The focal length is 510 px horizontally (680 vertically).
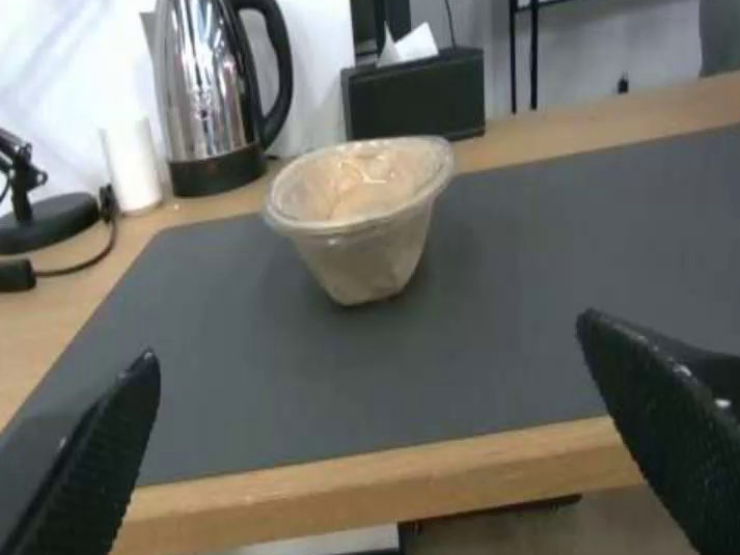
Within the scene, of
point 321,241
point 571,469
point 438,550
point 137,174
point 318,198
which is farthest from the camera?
point 438,550

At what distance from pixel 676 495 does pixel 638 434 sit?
0.012 metres

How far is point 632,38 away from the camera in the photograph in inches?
115.09

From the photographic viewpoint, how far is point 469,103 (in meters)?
0.775

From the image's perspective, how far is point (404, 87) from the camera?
0.751 meters

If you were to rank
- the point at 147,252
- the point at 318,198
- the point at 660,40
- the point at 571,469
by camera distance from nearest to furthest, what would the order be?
the point at 571,469 → the point at 318,198 → the point at 147,252 → the point at 660,40

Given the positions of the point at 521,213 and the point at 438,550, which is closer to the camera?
the point at 521,213

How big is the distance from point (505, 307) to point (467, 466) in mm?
132

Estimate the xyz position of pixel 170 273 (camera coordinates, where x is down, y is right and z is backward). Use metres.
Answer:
(-0.003, -0.205, -0.503)

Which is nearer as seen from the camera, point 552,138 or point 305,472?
point 305,472

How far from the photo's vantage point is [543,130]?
0.751m

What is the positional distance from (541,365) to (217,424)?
19.2 centimetres

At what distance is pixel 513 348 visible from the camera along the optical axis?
31.9 cm

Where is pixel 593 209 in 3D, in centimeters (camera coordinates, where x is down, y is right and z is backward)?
(-4.6, 20.2, -48.1)

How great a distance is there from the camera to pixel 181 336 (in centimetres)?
38.7

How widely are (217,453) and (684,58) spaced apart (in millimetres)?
3351

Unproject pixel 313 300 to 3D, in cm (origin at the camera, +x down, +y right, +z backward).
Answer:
(1.5, -4.6, -40.7)

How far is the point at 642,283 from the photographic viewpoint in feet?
1.184

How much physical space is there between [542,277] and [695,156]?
0.291m

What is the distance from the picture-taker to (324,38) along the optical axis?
32.67 inches

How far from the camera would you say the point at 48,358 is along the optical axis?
38.9 centimetres

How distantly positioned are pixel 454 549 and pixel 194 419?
1.059 metres

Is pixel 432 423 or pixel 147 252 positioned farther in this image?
pixel 147 252
